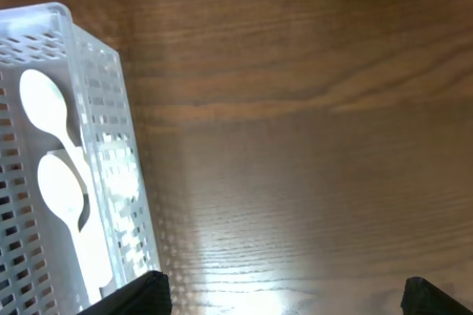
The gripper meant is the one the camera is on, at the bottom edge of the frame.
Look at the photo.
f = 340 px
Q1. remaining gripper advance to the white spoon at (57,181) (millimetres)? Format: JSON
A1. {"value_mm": 205}

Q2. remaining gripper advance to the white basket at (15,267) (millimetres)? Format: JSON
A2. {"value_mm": 159}

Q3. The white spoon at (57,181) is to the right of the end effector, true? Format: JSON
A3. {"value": false}

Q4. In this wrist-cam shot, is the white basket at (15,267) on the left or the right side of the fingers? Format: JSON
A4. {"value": "left"}

